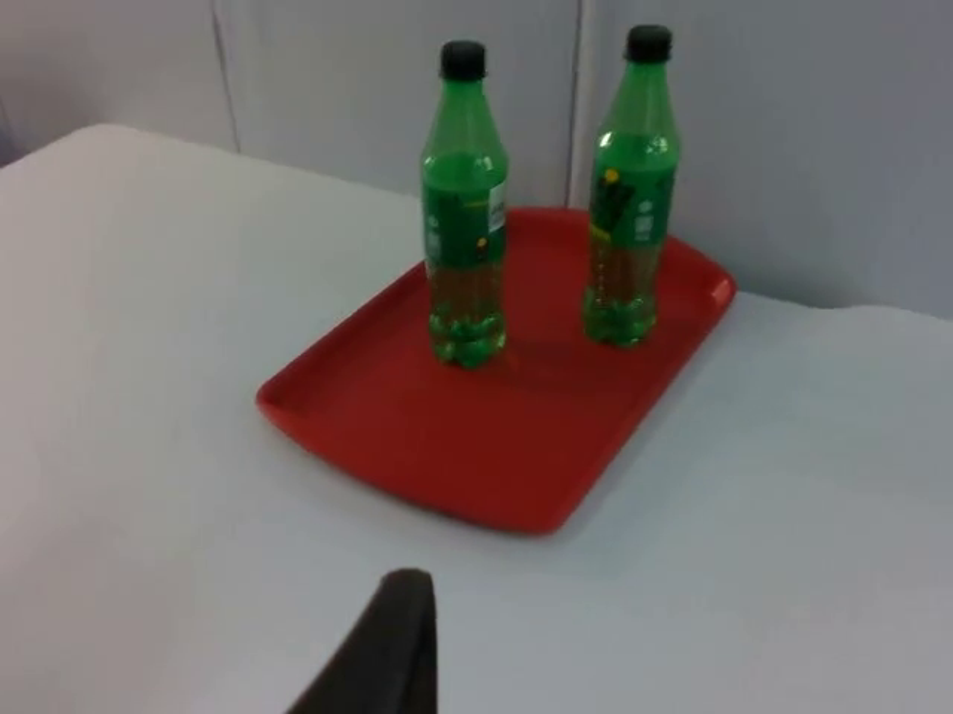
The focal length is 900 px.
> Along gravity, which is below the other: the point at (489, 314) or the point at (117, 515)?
The point at (117, 515)
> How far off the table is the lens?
17.5 in
